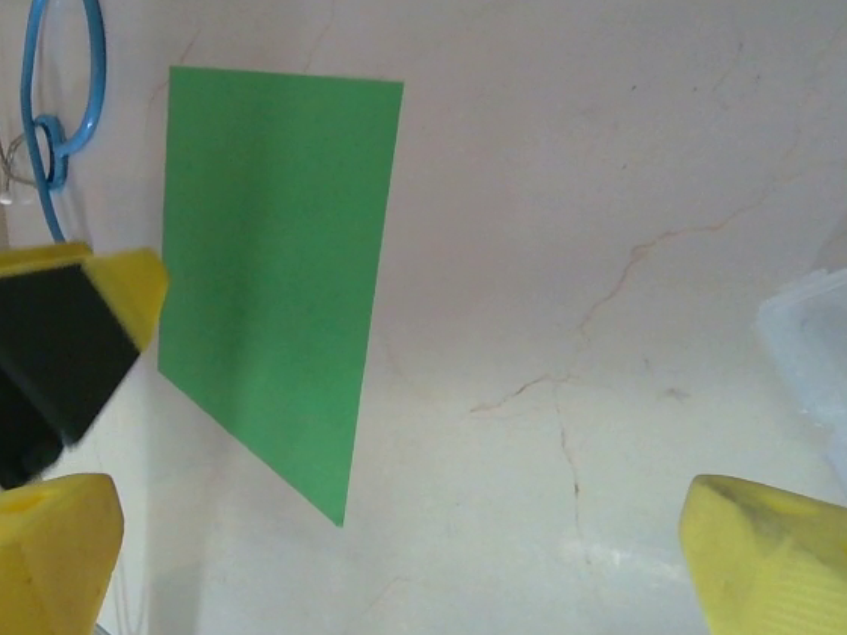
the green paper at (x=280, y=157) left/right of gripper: left
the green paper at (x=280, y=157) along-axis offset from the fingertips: 21.0 centimetres
